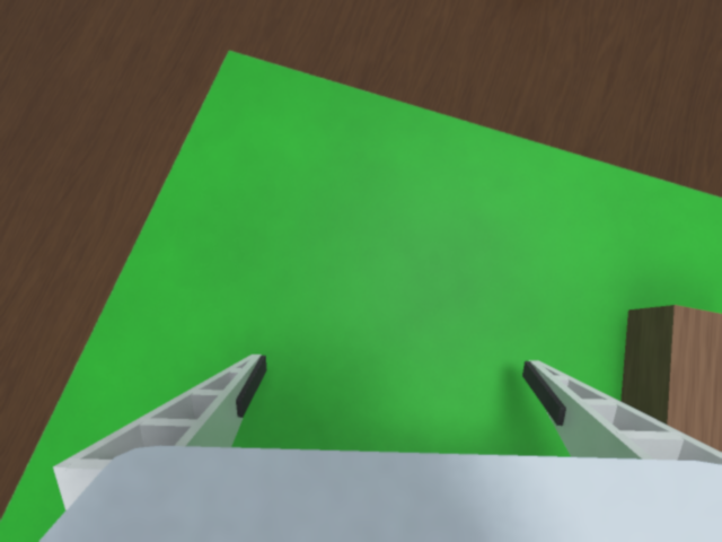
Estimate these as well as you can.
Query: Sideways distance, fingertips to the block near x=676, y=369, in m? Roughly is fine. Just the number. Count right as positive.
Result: +0.10
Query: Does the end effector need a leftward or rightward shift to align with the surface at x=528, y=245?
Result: right
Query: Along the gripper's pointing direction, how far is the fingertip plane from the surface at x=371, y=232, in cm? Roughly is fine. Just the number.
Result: 4
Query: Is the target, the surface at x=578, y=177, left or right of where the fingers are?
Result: right
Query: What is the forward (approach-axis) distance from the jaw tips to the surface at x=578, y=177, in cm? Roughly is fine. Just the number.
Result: 5
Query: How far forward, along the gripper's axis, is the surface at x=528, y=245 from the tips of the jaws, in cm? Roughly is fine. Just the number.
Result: 4
